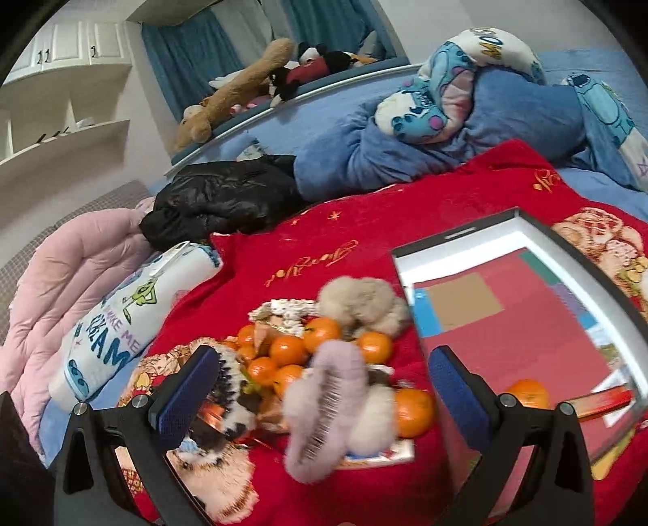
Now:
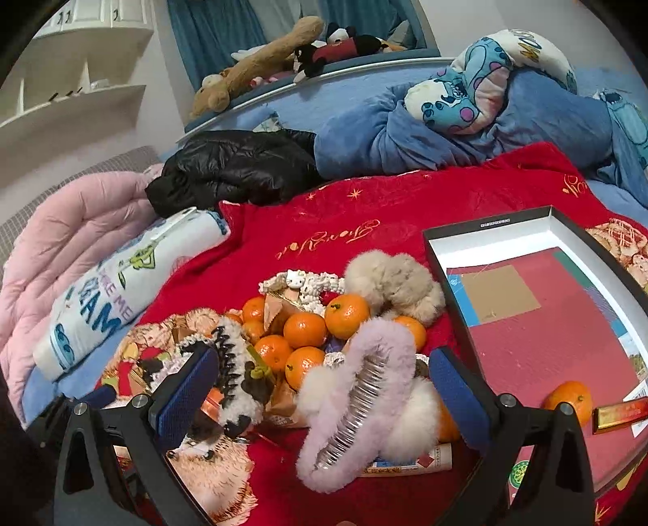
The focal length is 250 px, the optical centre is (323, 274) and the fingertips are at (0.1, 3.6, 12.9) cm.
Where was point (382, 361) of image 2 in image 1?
[338, 373]
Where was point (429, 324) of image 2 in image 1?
[395, 336]
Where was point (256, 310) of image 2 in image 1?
[249, 336]
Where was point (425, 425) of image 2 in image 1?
[381, 423]
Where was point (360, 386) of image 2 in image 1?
[326, 394]
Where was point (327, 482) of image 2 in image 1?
[310, 475]
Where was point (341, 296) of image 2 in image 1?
[316, 320]
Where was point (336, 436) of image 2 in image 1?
[313, 436]
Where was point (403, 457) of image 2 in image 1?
[367, 450]
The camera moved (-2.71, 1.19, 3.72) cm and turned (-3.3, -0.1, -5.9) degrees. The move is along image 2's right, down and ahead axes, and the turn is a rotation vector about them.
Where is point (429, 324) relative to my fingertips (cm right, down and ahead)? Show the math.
Match in image 1: (395, 336)
Lens distortion: too large to triangulate
Depth ≈ 20.5 cm
Right of the camera ≈ 9.5 cm
Down from the camera ≈ 4.4 cm
From the fingertips = (right, down, depth) − fingertips = (9.5, 4.4, 20.5) − (0.1, 3.6, 12.9) = (9.4, 0.8, 7.6) cm
Between the fingers? no
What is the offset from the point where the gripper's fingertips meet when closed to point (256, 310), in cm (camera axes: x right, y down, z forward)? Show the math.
Match in image 1: (249, 336)
Lens distortion: too large to triangulate
Depth ≈ 28.2 cm
Right of the camera ≈ -7.7 cm
Down from the camera ≈ 4.2 cm
From the fingertips = (right, down, depth) − fingertips = (-7.7, 4.2, 28.2) − (0.1, 3.6, 12.9) = (-7.8, 0.6, 15.3) cm
Between the fingers? no
